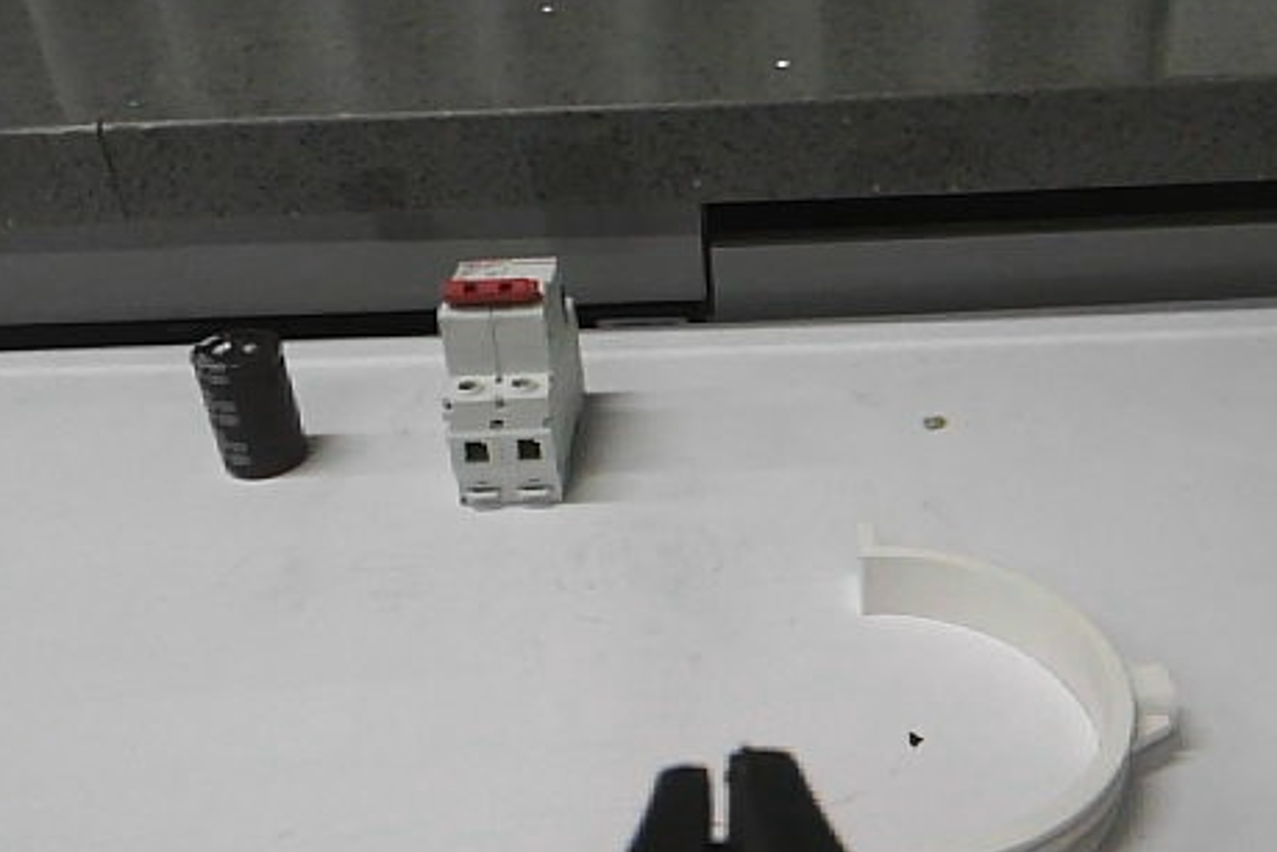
<question>How long is the black capacitor at pixel (243, 377), as best you can tell?
[A] 5.1 centimetres
[B] 8.7 centimetres</question>
<answer>[A]</answer>
